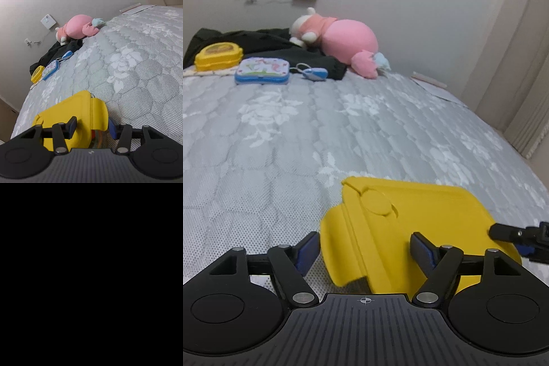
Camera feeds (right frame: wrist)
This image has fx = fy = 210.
Question: How far is point (323, 67) located from point (310, 152)?
A: 22.7cm
B: 40.2cm
Answer: B

Question: How far is the grey quilted bed at (252, 168) located from point (376, 83)?
A: 116.3cm
B: 64.5cm
Answer: B

Question: How far is point (243, 79) located from point (270, 201)?
A: 81.4cm
B: 40.1cm
Answer: B

Question: How far is point (347, 253) located from point (232, 171)?
A: 20.2cm
B: 32.3cm
Answer: A

Question: Point (310, 152) or point (270, 201), farther from camera?
A: point (310, 152)
B: point (270, 201)
Answer: A

Question: Tell me how much more distant point (243, 79) is than point (232, 171).
A: 9.1cm
B: 18.8cm
C: 38.9cm
D: 80.5cm
Answer: B

Question: Estimate the camera's range to point (347, 253).
A: 13.4cm
B: 24.0cm
C: 7.5cm
D: 42.9cm
Answer: A

